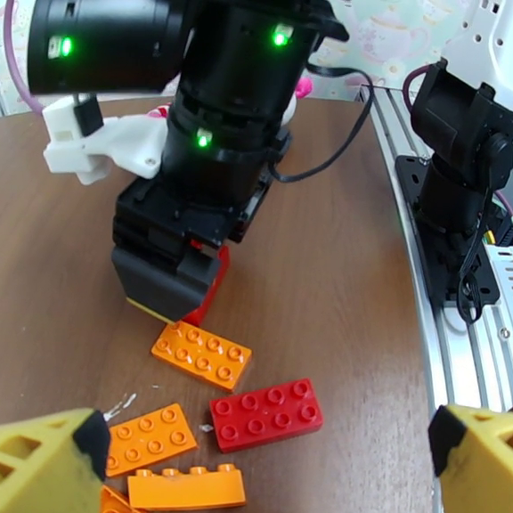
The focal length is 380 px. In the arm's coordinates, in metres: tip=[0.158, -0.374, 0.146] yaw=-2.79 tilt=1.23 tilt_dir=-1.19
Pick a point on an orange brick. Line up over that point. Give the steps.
Orange brick: at (206, 356)
Spot straight below the gripper: (278, 495)
Gap right in the picture ≈ -0.045 m
Gap up in the picture ≈ 0.091 m
Picture right, in the arm's axes = (cos(yaw), sin(yaw)) = (cos(-2.79), sin(-2.79)) = (-0.939, -0.344)
Picture up, in the arm's axes = (-sin(yaw), cos(yaw)) = (0.344, -0.939)
Move = gap right × picture right + gap up × picture up = -0.045 × (-0.939, -0.344) + 0.091 × (0.344, -0.939) = (0.074, -0.070) m
Target = tip + move = (0.158, -0.374) + (0.074, -0.070) = (0.232, -0.444) m
Distance to move = √(0.074² + (-0.070)²) = 0.102 m
Lined up already (within 0.02 m)? 0.102 ≥ 0.02, so no
